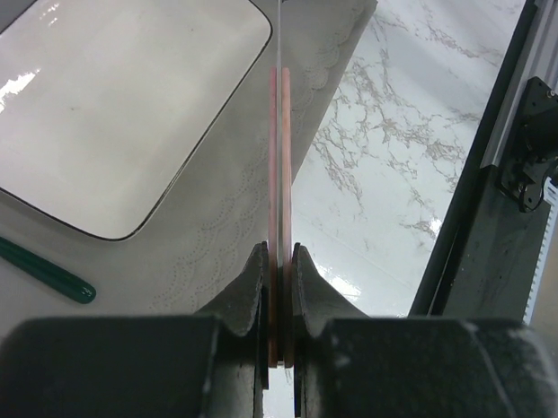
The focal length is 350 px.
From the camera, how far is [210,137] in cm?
31.9

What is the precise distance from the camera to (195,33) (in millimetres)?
322

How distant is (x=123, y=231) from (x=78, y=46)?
0.16 meters

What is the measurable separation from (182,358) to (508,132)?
0.55 metres

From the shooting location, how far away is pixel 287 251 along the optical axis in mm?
129

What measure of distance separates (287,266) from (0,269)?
9.48 inches

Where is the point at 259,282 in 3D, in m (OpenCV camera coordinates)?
(-0.006, 0.021, 0.100)

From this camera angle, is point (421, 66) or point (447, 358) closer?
point (447, 358)

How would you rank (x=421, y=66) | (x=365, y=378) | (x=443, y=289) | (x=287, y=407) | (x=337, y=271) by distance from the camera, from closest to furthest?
1. (x=365, y=378)
2. (x=287, y=407)
3. (x=337, y=271)
4. (x=443, y=289)
5. (x=421, y=66)

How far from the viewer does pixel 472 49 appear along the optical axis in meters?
0.47

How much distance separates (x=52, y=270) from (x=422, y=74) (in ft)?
1.45

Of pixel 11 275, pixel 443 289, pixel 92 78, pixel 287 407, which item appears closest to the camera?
pixel 287 407

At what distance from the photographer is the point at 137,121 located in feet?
0.96

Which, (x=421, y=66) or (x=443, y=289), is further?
(x=421, y=66)

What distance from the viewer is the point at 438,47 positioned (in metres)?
0.45

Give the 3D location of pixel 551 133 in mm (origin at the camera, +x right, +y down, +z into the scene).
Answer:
(343, -96, 432)

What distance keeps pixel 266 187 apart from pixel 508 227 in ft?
1.06

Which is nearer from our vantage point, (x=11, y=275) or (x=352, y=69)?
(x=11, y=275)

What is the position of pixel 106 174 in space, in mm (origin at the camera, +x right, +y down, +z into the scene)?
(-135, -27, 277)

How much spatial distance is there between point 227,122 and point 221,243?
112 millimetres

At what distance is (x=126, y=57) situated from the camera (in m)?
0.30

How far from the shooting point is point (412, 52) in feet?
1.43

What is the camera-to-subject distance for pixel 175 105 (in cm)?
30.5
